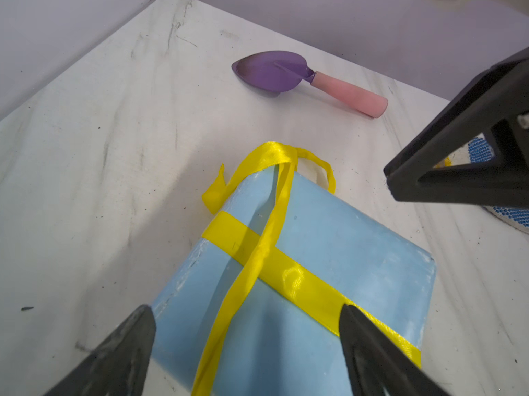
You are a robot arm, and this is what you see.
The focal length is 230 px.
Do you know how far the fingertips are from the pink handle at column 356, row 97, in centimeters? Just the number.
29
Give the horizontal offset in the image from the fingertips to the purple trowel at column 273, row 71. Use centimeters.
right 3
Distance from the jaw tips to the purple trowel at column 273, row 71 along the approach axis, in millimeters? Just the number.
270
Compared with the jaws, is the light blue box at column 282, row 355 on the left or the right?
right
